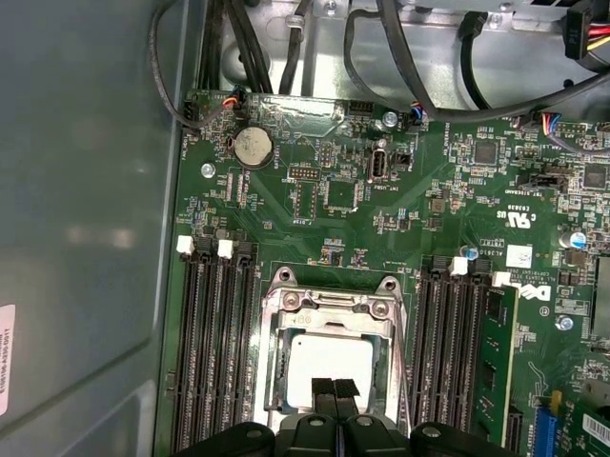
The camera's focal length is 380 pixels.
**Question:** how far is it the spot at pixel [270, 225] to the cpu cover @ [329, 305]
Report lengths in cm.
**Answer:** I'd say 5.2 centimetres.

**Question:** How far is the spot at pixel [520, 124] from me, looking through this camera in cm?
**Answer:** Looks like 19.7 centimetres.

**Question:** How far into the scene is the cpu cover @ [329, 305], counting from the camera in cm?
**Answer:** Looks like 19.5 centimetres.

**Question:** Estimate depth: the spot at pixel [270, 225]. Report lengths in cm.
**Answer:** The camera is 20.2 centimetres from the spot at pixel [270, 225].

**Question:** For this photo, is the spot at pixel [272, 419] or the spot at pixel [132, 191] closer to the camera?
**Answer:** The spot at pixel [132, 191], by the look of it.

